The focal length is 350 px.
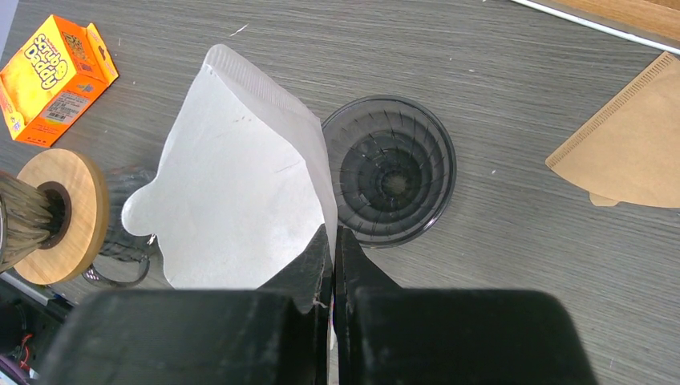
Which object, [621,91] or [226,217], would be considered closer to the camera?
[226,217]

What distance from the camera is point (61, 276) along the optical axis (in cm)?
28.7

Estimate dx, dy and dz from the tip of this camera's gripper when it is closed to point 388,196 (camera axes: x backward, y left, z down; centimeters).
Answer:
(-15.3, -4.4, -1.4)

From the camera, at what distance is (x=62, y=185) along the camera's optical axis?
29.8cm

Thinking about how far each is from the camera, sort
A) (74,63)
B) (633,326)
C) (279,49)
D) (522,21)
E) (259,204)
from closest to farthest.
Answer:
(259,204) → (633,326) → (522,21) → (279,49) → (74,63)

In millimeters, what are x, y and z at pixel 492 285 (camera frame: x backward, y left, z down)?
(-279, -122, 75)

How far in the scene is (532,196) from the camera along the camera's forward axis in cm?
27.6

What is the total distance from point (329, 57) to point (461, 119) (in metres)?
0.146

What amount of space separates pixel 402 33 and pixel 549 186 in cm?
18.8

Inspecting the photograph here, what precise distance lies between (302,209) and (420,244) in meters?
0.191

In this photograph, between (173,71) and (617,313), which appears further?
(173,71)

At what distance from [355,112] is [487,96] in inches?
4.92

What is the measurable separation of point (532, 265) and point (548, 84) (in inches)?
5.80

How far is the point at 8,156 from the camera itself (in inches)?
19.80

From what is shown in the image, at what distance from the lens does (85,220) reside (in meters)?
0.286

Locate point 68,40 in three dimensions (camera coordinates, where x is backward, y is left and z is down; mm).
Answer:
(-430, 343, -192)

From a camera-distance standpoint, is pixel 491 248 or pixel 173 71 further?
pixel 173 71

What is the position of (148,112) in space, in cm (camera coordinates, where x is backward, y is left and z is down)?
(-42.1, 23.7, -9.9)

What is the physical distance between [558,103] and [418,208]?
5.77 inches

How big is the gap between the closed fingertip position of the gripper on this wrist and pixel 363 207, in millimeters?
128

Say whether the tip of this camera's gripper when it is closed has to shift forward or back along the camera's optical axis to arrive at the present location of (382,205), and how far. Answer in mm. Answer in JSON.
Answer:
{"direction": "forward", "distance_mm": 139}

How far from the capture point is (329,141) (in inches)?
10.17

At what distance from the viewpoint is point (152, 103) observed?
42.0cm

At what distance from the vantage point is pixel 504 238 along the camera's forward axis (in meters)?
0.280

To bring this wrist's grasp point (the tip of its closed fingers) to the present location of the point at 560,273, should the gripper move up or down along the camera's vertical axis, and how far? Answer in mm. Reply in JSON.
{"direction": "down", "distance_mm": 45}

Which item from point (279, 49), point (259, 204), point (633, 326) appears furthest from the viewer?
point (279, 49)

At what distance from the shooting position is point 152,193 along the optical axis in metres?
0.147
